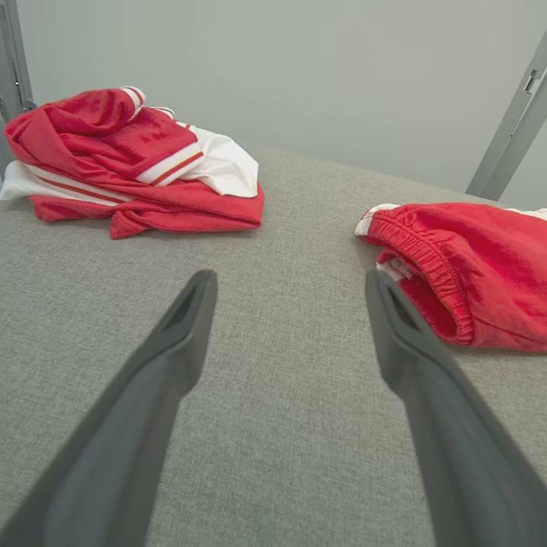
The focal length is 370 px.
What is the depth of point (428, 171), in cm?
76.6
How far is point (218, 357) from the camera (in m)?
0.22
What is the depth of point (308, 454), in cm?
18.5
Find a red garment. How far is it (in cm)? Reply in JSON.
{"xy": [109, 143], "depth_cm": 30.1}
